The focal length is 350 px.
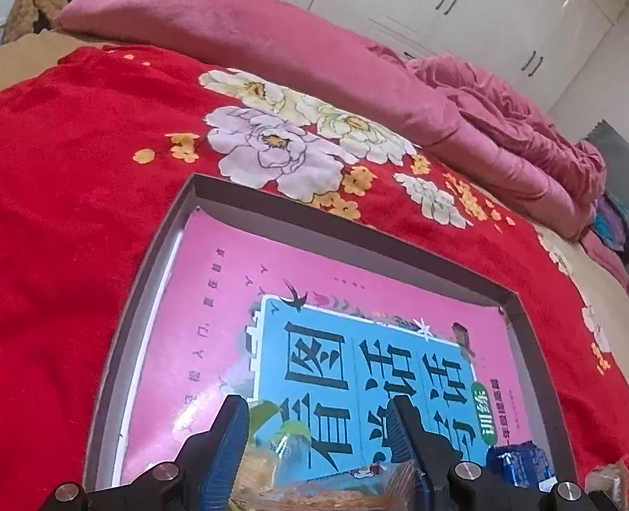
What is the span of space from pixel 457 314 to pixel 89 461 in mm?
279

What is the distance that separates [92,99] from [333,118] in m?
0.31

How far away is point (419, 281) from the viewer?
279mm

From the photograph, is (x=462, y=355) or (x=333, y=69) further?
(x=333, y=69)

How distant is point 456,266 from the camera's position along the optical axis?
0.916 ft

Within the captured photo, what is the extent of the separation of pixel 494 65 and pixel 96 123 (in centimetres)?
276.7

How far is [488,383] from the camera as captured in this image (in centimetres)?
23.8

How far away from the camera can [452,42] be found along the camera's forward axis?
207.1 centimetres

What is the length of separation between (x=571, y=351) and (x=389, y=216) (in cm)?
27.3

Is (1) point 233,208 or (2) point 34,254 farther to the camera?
(1) point 233,208

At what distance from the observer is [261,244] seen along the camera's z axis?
235mm

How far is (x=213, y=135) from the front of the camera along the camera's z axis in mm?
297

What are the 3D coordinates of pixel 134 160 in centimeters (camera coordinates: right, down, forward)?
(-13.8, -7.8, 24.2)

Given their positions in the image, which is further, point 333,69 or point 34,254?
point 333,69

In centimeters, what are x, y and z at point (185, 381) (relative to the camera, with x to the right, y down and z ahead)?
(-6.2, 5.7, 15.0)

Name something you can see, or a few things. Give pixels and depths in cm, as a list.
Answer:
- shallow box (523, 325): 28.1 cm

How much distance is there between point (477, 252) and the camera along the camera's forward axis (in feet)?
1.17

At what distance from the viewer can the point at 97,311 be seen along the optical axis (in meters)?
0.15
